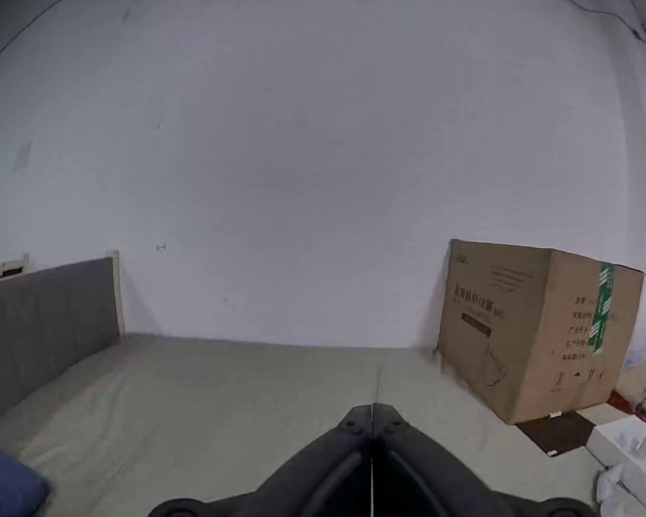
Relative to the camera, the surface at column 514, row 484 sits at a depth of 332 millimeters.
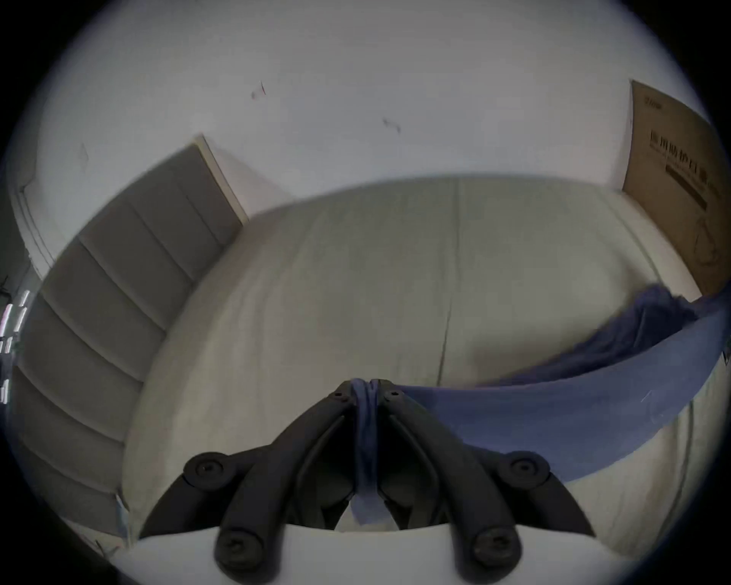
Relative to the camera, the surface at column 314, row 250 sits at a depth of 375 millimeters.
